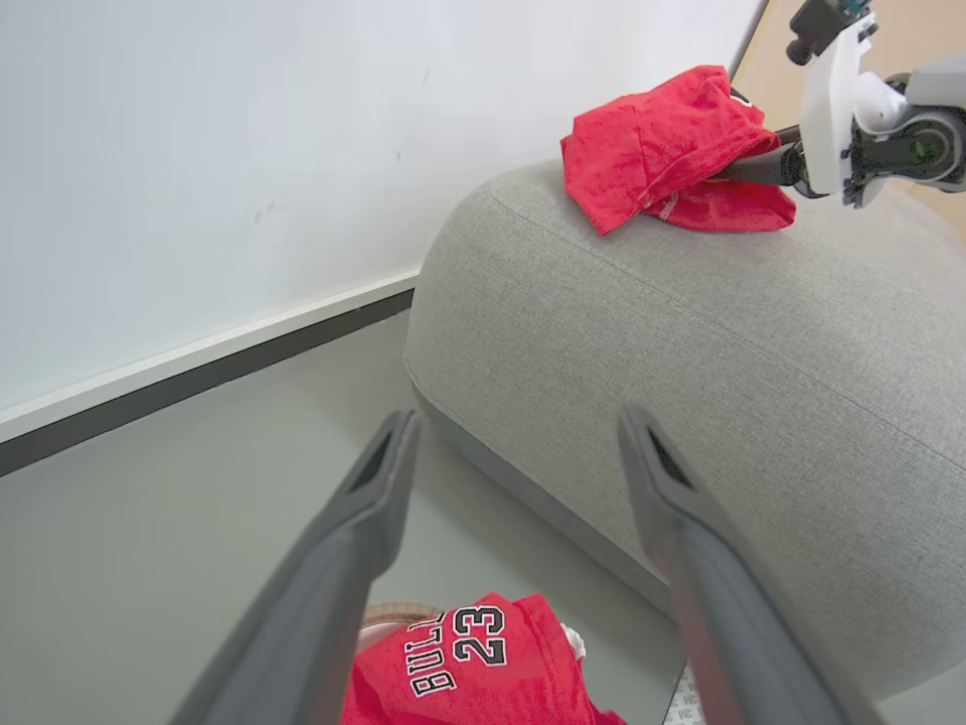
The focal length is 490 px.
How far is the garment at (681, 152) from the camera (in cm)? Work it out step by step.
Real span ≈ 16.6 cm
Endpoints: (564, 165), (778, 143)
Span in the image = √((778 - 564)² + (165 - 143)²) = 215 px
Depth = focal length × real span / span in the image = 490 × 16.6 / 215 = 37.8 cm
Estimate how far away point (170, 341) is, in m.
0.519
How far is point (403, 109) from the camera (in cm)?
58.9
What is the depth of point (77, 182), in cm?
37.5
